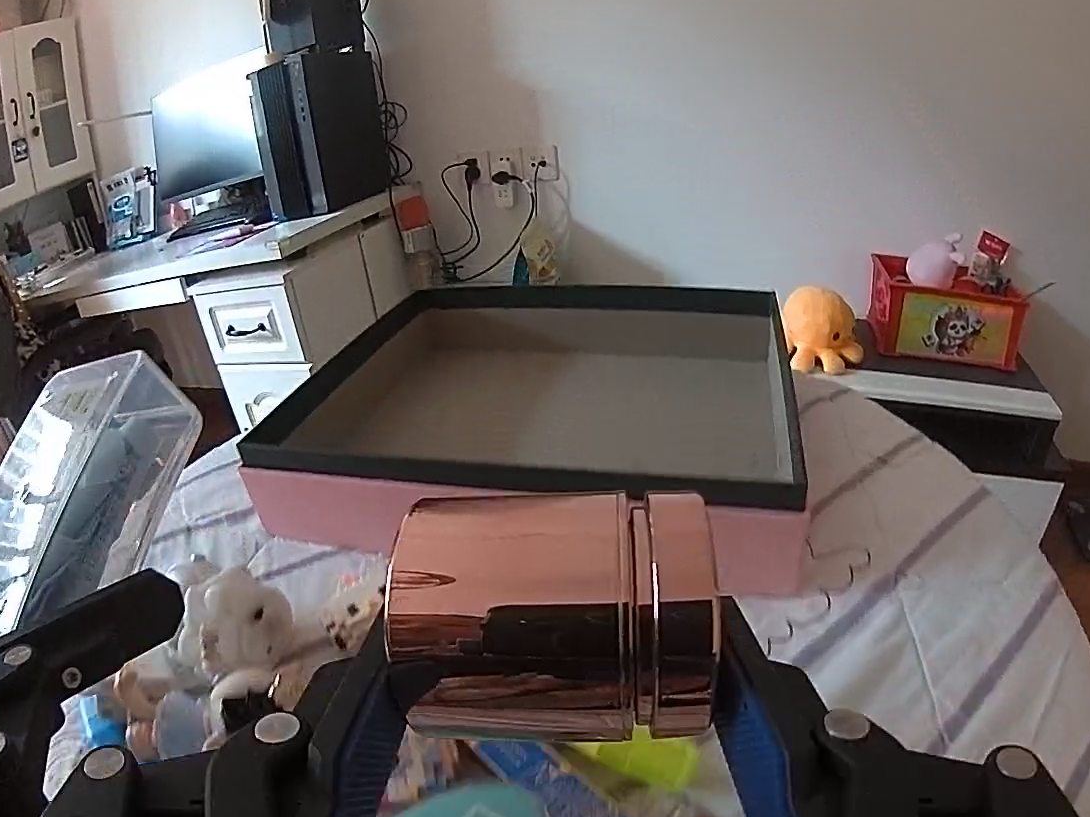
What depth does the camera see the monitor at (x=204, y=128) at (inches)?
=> 52.4 in
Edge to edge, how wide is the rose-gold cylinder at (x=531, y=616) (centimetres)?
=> 5.2 cm
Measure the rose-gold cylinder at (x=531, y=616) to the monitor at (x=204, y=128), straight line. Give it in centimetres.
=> 183.1 cm
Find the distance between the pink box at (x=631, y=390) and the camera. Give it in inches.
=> 16.4 in
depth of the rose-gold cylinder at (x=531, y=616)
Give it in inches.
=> 3.6 in
